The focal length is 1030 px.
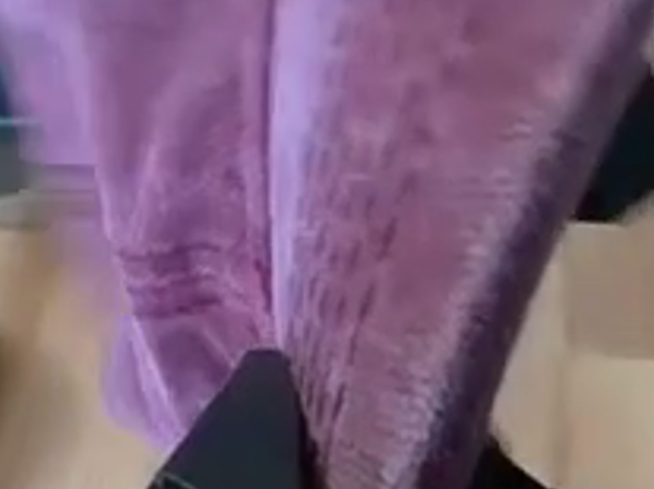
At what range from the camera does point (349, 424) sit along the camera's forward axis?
8.9cm

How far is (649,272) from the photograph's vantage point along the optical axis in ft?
1.423

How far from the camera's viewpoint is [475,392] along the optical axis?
0.265 feet

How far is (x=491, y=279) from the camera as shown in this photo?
3.20 inches

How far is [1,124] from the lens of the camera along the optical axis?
1.583ft

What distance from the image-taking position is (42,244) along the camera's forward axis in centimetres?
51.2

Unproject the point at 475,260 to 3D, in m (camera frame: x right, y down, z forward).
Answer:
(0.012, 0.001, 0.082)

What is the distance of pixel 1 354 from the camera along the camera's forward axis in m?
0.469

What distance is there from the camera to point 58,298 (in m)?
0.487

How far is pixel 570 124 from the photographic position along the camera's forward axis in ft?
0.266
